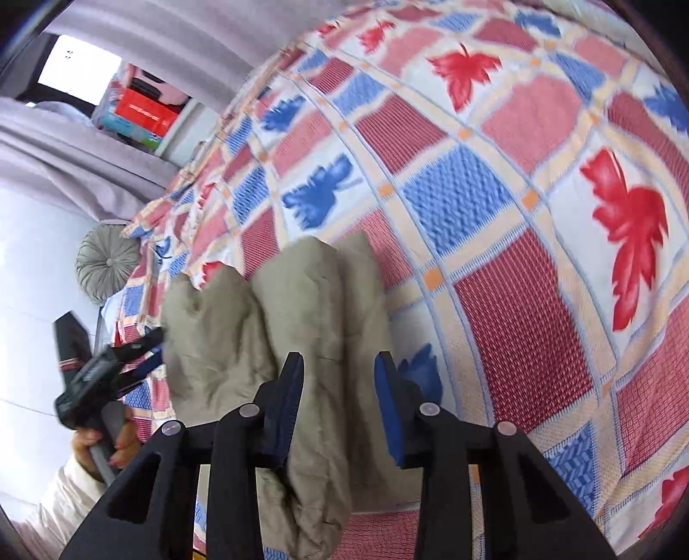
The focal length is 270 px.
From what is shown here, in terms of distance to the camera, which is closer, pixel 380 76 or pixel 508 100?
pixel 508 100

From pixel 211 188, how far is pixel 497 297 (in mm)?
684

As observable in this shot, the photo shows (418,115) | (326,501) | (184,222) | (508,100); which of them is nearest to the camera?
(326,501)

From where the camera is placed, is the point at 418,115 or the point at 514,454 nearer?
the point at 514,454

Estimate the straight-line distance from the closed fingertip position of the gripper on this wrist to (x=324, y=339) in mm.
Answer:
44

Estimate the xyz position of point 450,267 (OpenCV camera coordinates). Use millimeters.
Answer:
(103, -25, 226)

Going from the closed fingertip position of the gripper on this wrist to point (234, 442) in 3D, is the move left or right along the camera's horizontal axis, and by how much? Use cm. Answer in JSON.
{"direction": "left", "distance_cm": 3.0}

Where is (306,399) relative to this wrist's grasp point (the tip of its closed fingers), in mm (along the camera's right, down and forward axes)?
(-21, 32, 33)

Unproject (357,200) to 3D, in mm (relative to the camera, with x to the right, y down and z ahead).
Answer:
(25, -119, 322)

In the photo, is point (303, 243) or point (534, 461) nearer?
point (534, 461)

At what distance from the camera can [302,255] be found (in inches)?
7.70

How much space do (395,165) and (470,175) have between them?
10.3 centimetres

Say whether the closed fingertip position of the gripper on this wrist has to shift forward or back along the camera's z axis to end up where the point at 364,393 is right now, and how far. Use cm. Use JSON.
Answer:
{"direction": "forward", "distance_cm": 4.2}

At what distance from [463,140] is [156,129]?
4.365 feet

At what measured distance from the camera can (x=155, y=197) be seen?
0.968 metres

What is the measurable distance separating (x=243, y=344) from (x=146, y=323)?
25.42 inches

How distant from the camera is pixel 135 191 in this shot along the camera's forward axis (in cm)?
88.2

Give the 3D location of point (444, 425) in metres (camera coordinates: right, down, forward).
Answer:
(0.032, 0.039, 0.068)

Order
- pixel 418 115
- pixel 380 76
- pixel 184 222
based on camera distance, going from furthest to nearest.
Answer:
pixel 184 222, pixel 380 76, pixel 418 115

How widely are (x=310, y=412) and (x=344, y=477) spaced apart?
0.178ft

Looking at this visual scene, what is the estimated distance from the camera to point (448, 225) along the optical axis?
0.769 ft

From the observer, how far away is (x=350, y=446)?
164 mm

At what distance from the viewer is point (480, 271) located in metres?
0.207

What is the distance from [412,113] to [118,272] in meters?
1.182

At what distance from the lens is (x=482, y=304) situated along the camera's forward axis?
0.201m

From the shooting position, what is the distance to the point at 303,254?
19.5 cm

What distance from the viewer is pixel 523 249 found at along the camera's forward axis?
0.183 m
